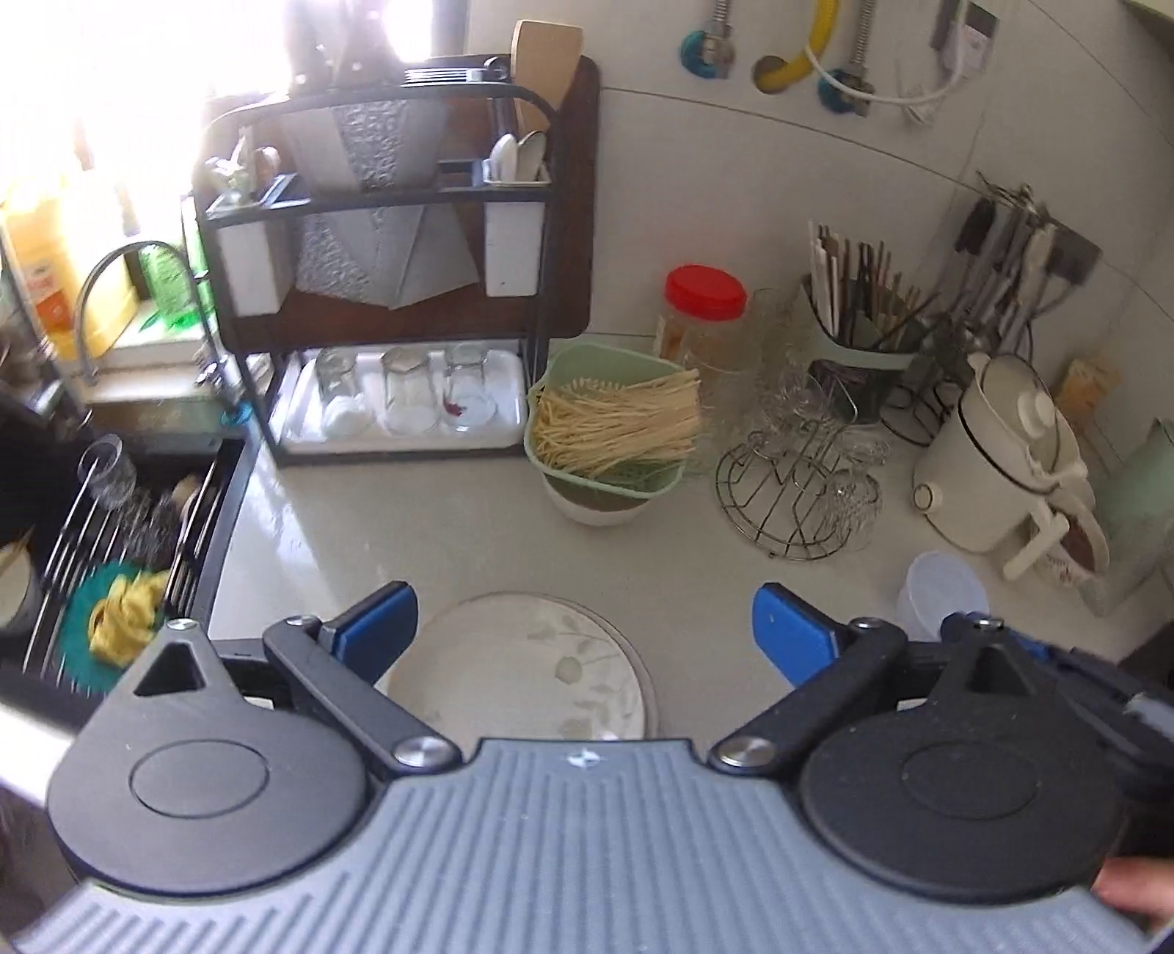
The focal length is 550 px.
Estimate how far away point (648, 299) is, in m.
0.636
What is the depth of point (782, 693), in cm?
43.7
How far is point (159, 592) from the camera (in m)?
0.462
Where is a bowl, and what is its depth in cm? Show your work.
Pixel: (593, 508)
Opposite edges: (547, 495), (635, 517)
Size in pixels = sqrt((635 - 547)^2 + (517 - 495)^2) = 91 px
Physical size: about 8.0 cm
Distance from the camera = focal length * physical size / size in pixels = 550 * 8.0 / 91 = 48.4 cm
